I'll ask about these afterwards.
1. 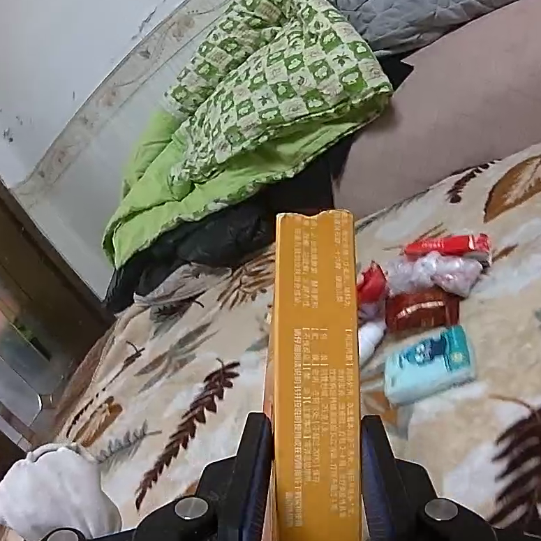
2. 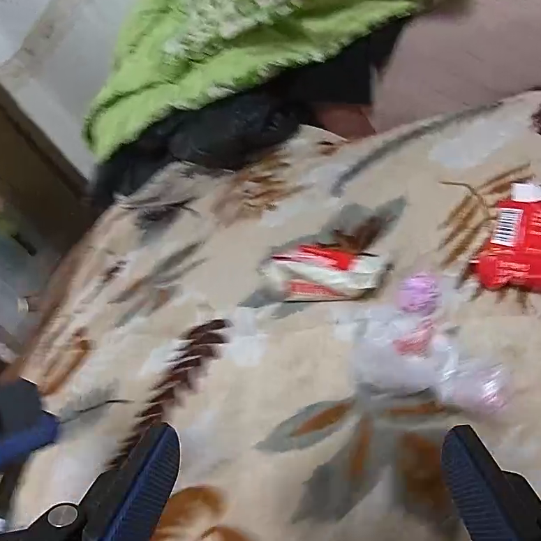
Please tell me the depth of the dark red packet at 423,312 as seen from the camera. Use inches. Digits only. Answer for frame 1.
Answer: 15.1
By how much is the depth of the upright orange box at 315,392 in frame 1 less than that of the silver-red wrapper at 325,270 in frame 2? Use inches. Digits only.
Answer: 8.6
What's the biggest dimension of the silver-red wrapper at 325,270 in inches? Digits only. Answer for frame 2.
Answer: 4.1
